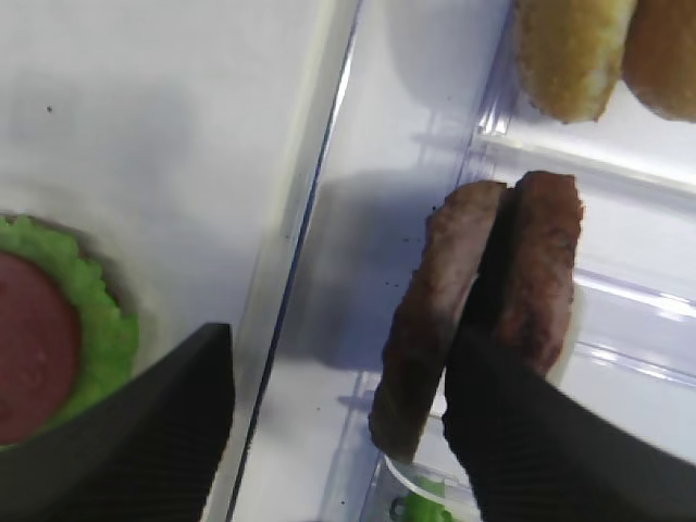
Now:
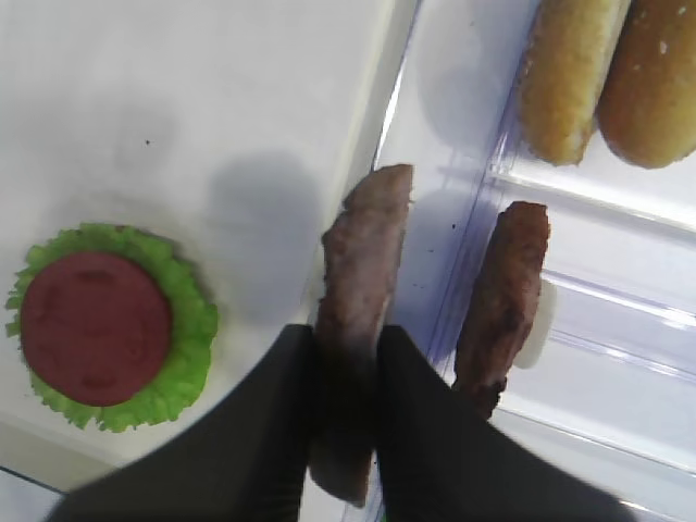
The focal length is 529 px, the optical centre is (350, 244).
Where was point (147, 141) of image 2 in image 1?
[48, 108]
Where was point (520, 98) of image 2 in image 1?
[518, 23]
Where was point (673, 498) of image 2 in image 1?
out of view
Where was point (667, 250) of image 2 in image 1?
out of view
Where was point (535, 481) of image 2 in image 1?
on the gripper
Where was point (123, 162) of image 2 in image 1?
[19, 137]
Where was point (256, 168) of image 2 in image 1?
[184, 140]
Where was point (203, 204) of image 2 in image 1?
[121, 188]
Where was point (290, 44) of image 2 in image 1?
out of view
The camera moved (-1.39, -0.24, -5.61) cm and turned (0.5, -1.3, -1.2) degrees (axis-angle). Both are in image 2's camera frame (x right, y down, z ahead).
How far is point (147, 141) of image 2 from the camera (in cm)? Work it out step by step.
Match in image 1: (48, 108)
Lens distortion: small
Without the rotation = (48, 108) rotated by (-0.5, 1.3, 1.2) degrees = (67, 108)
Disparity in x = 67 - 147 = -80 px
Pixels from centre = 67 - 350 = -283 px
Depth = (focal length × move right - pixels from centre × move ahead) / disparity = (529 × (-1.39) - (-283) × (-5.61)) / (-80) = (-735.31 - 1587.63) / (-80) = -2322.94 / (-80) = 29.0 cm
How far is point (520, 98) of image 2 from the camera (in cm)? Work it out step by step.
Match in image 1: (518, 23)
Lens distortion: small
Without the rotation = (518, 23) rotated by (-0.5, 1.3, 1.2) degrees = (535, 30)
Disparity in y = 30 - 98 = -68 px
Pixels from centre = 30 - 244 = -214 px
Depth = (focal length × move down - pixels from centre × move ahead) / disparity = (529 × (-0.24) - (-214) × (-5.61)) / (-68) = (-126.96 - 1200.54) / (-68) = -1327.5 / (-68) = 19.5 cm
